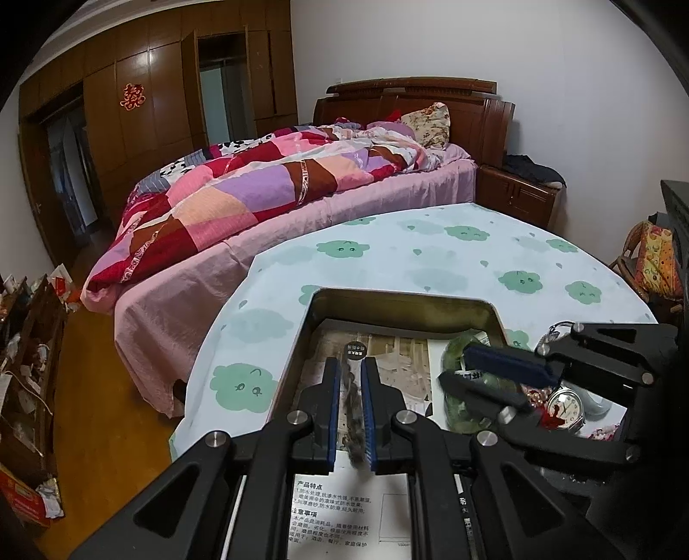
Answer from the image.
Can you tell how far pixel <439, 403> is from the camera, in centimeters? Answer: 17.3 centimeters
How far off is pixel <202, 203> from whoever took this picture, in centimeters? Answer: 68.5 centimeters
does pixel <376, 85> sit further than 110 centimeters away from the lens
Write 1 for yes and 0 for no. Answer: 1
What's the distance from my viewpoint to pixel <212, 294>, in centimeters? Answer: 68.0 centimeters
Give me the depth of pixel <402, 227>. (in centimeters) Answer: 37.4 centimeters
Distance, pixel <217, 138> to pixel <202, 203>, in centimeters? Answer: 329.7 centimeters
